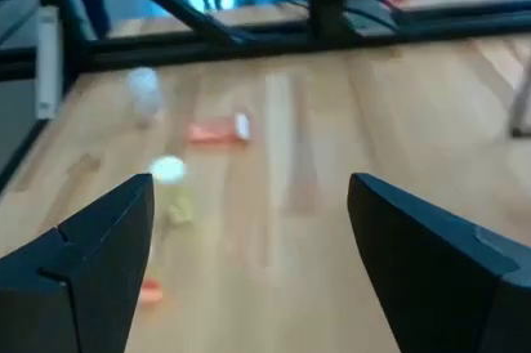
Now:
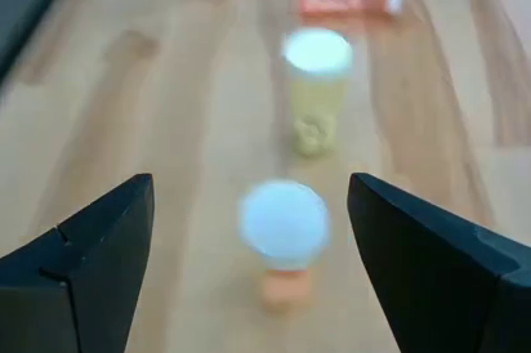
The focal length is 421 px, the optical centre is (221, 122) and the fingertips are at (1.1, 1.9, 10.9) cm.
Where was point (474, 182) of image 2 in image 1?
[266, 237]
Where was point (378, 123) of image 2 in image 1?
[222, 205]
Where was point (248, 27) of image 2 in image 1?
[159, 150]
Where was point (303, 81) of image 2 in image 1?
[182, 182]
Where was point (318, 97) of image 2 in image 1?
[189, 191]
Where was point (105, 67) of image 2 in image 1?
[67, 178]
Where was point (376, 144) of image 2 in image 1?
[218, 218]
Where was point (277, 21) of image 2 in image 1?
[178, 145]
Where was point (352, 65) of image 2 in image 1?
[215, 171]
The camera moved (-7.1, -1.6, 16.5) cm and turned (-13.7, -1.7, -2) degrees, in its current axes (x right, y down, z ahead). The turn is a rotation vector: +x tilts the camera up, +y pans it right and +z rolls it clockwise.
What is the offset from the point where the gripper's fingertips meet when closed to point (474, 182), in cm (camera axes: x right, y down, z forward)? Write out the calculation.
Match in image 1: (266, 237)
Lens distortion: small
Corrected for the turn = (266, 237) rotated by (13.7, 1.7, 2) degrees = (275, 135)
Shift in x = 275 − 474 = -199 px
Pixels from centre = 275 − 221 = 54 px
Depth = (focal length × move right − pixels from centre × move ahead) / shift = (421 × (-7.1) − 54 × 16.5) / (-199) = (-2989.1 − 891) / (-199) = -3880.1 / (-199) = 19.5 cm
Right of the camera ≈ 11.9 cm
Down from the camera ≈ 2.8 cm
Offset = (right, down, depth) − fingertips = (11.9, 2.8, 19.5) − (1.1, 1.9, 10.9) = (10.8, 0.9, 8.6) cm
Would closing now pinch that exact spot? no
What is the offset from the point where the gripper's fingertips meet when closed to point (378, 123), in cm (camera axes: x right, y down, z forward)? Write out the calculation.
Match in image 1: (222, 205)
Lens distortion: small
Corrected for the turn = (222, 205) rotated by (13.7, 1.7, 2) degrees = (233, 103)
Shift in x = 233 − 378 = -145 px
Pixels from centre = 233 − 221 = 12 px
Depth = (focal length × move right − pixels from centre × move ahead) / shift = (421 × (-7.1) − 12 × 16.5) / (-145) = (-2989.1 − 198) / (-145) = -3187.1 / (-145) = 22.0 cm
Right of the camera = (x − centre x) × depth / focal length = (378 − 221) × 22.0 / 421 = 8.2 cm
Down from the camera = (y − centre y) × depth / focal length = (123 − 122) × 22.0 / 421 = 0.1 cm
Offset = (right, down, depth) − fingertips = (8.2, 0.1, 22.0) − (1.1, 1.9, 10.9) = (7.1, -1.8, 11.1) cm
Would closing now pinch that exact spot? no
